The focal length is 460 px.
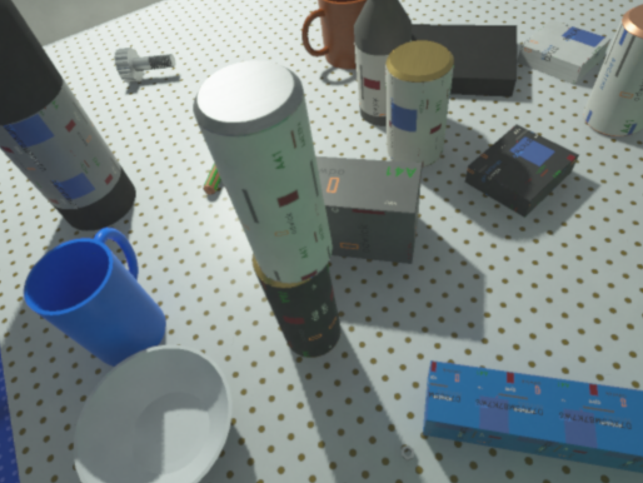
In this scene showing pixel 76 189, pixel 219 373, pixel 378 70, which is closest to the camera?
pixel 219 373

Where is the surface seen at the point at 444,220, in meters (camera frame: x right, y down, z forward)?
(0.131, -0.022, 0.492)

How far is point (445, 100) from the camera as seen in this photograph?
1.569 ft

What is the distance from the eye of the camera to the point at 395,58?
46.6 cm

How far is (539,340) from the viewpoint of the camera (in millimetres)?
402

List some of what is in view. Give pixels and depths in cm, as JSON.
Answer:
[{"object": "mug", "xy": [338, 18], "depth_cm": 61.4}, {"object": "box", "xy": [521, 169], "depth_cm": 48.5}, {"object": "can", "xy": [418, 101], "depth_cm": 46.5}]

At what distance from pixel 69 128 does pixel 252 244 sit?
28.9 cm

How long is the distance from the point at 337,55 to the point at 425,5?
0.202 m

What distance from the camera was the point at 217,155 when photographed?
22.4 cm

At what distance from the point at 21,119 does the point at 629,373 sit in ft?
1.870

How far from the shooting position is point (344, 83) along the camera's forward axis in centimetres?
65.4

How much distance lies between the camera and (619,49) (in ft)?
1.539

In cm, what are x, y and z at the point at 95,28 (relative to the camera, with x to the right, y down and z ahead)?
(-39.7, -37.5, 83.6)

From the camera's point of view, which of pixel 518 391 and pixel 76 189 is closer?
pixel 518 391

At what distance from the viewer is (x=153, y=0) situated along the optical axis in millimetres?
858

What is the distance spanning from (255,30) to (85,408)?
2.040ft

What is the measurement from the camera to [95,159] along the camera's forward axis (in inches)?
19.55
